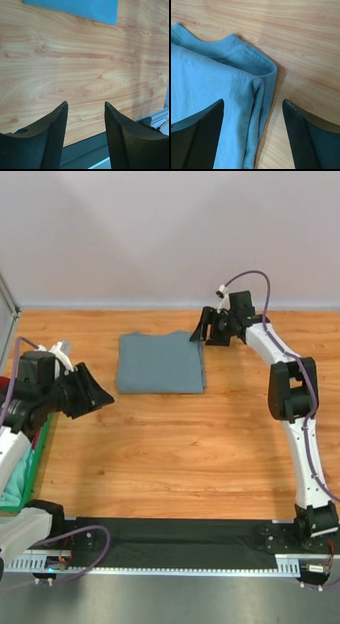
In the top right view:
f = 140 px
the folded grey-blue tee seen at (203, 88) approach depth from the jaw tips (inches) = 1.5
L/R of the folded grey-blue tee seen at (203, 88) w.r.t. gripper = left
